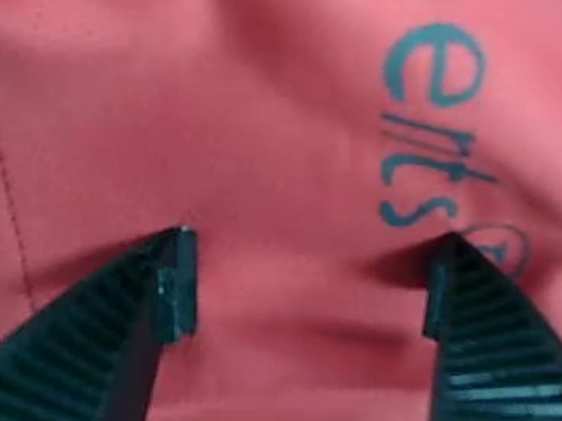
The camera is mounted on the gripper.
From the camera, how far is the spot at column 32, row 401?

8.7 cm

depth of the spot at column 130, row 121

10.4 cm

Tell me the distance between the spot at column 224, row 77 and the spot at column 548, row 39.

4.8 cm

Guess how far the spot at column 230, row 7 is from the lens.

9.6 cm

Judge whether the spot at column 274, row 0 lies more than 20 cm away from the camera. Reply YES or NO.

NO

